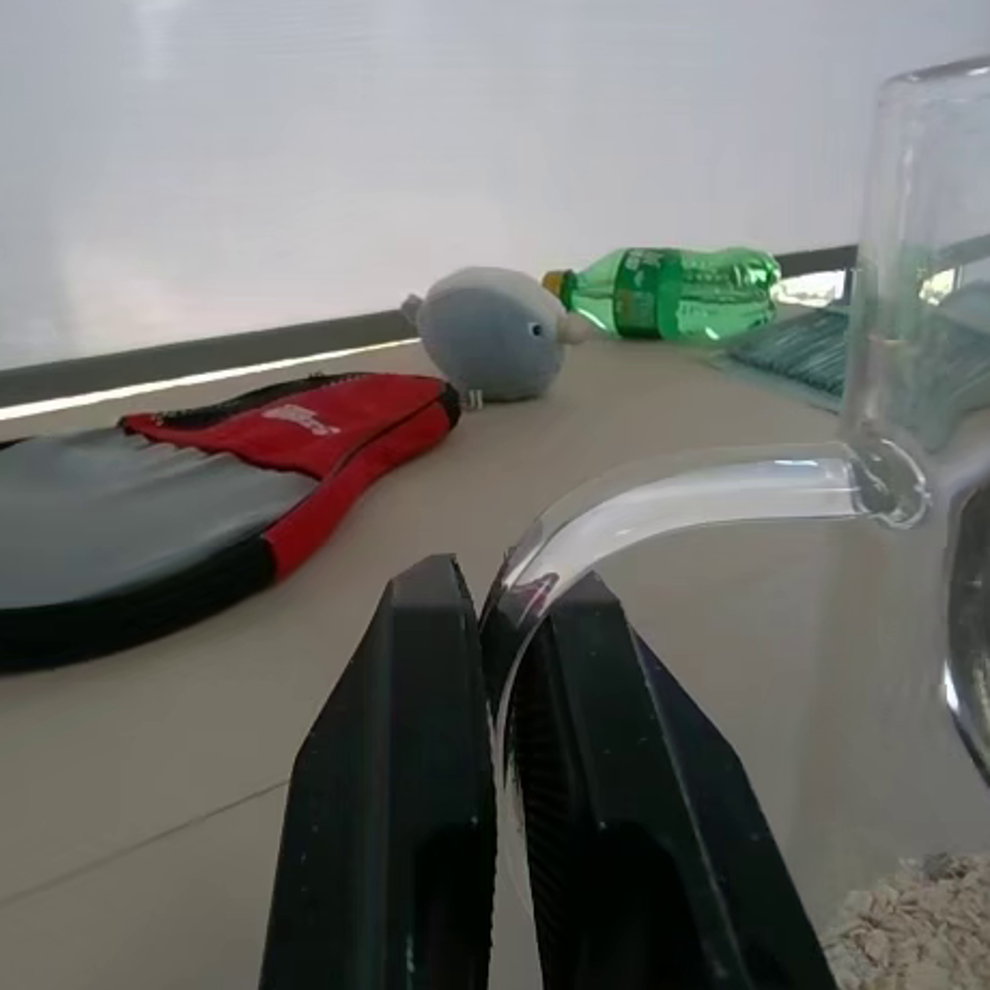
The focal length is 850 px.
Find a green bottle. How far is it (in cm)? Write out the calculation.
Position in the image: (676, 295)
Opposite edges: (661, 250), (661, 336)
Apparent size = 336 - 250 = 86 px
Actual size ≈ 5.8 cm
Distance = focal length × actual size / apparent size = 850 × 5.8 / 86 = 57.3 cm
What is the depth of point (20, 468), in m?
0.352
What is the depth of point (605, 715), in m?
0.067
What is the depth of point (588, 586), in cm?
7.9
